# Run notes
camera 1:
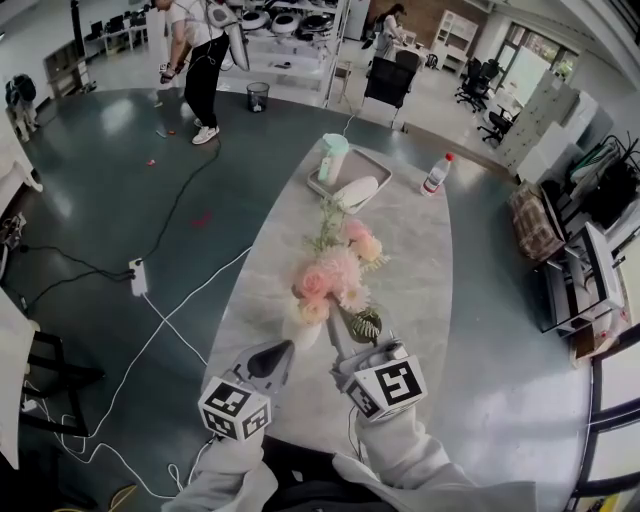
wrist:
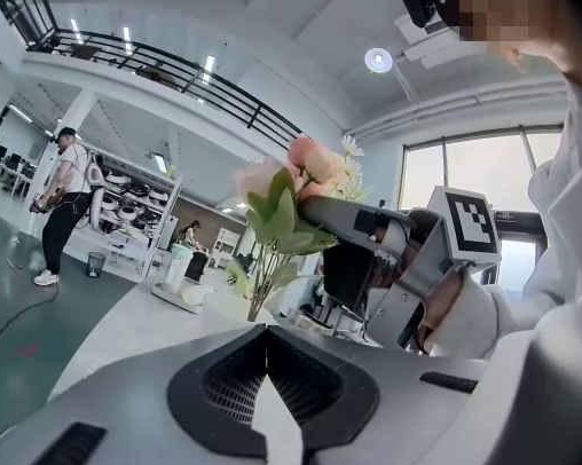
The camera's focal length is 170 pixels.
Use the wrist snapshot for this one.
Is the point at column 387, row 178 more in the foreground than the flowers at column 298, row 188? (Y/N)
N
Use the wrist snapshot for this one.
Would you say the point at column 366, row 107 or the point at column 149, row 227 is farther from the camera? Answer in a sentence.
Between the point at column 366, row 107 and the point at column 149, row 227, the greater distance from the camera belongs to the point at column 366, row 107.
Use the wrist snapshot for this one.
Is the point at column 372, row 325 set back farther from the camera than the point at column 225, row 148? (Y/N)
N
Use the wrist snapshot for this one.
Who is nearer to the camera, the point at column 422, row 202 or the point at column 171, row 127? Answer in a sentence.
Of the two, the point at column 422, row 202 and the point at column 171, row 127, the one nearest the camera is the point at column 171, row 127.
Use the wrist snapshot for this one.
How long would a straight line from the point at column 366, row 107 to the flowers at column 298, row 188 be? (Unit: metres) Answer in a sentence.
The actual distance between the point at column 366, row 107 and the flowers at column 298, row 188 is close to 5.84m.
